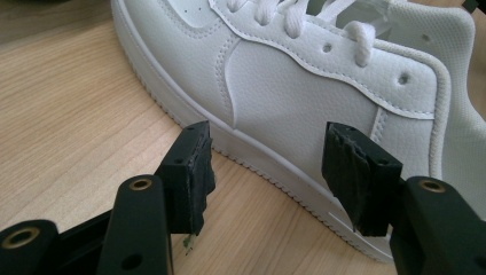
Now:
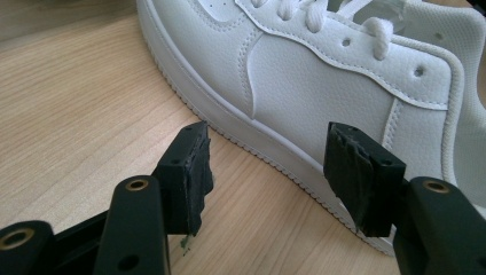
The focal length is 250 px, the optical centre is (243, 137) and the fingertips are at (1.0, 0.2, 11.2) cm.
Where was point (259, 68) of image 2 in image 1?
[238, 76]
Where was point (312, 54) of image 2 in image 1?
[292, 61]
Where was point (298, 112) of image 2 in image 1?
[280, 122]
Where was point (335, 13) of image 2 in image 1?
[315, 16]
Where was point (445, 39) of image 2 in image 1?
[432, 41]
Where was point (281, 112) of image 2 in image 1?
[263, 122]
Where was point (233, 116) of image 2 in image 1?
[214, 126]
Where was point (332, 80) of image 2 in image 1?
[314, 89]
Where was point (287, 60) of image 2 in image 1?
[267, 68]
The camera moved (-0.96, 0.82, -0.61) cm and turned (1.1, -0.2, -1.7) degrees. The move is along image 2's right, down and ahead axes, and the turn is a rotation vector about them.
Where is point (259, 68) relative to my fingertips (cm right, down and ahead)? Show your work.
In image 1: (238, 76)
Lens distortion: small
Without the rotation = (238, 76) rotated by (-1.1, 0.2, 1.7) degrees = (241, 81)
Parallax in x = 241 - 259 = -18 px
Pixels from centre = 241 - 243 = -2 px
Depth = (focal length * move right - pixels from centre * move ahead) / parallax = (250 * (-0.96) - (-2) * (-0.61)) / (-18) = (-240 - 1.22) / (-18) = -241.22 / (-18) = 13.4 cm
Right of the camera = (x - centre x) * depth / focal length = (259 - 243) * 13.4 / 250 = 0.9 cm
Down from the camera = (y - centre y) * depth / focal length = (68 - 137) * 13.4 / 250 = -3.7 cm
Offset = (right, down, depth) - fingertips = (0.9, -3.7, 13.4) - (1.0, 0.2, 11.2) = (-0.1, -3.9, 2.2) cm
Is that point where the fingertips would close? no
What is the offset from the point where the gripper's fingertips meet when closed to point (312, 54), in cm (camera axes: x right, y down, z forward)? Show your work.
In image 1: (292, 61)
Lens distortion: small
Without the rotation = (292, 61) rotated by (-1.1, 0.2, 1.7) degrees = (295, 68)
Parallax in x = 295 - 312 = -17 px
Pixels from centre = 295 - 243 = 52 px
Depth = (focal length * move right - pixels from centre * move ahead) / parallax = (250 * (-0.96) - 52 * (-0.61)) / (-17) = (-240 - (-31.72)) / (-17) = -208.28 / (-17) = 12.3 cm
Right of the camera = (x - centre x) * depth / focal length = (312 - 243) * 12.3 / 250 = 3.4 cm
Down from the camera = (y - centre y) * depth / focal length = (54 - 137) * 12.3 / 250 = -4.1 cm
Offset = (right, down, depth) - fingertips = (3.4, -4.1, 12.3) - (1.0, 0.2, 11.2) = (2.4, -4.3, 1.1) cm
Is that point where the fingertips would close? no
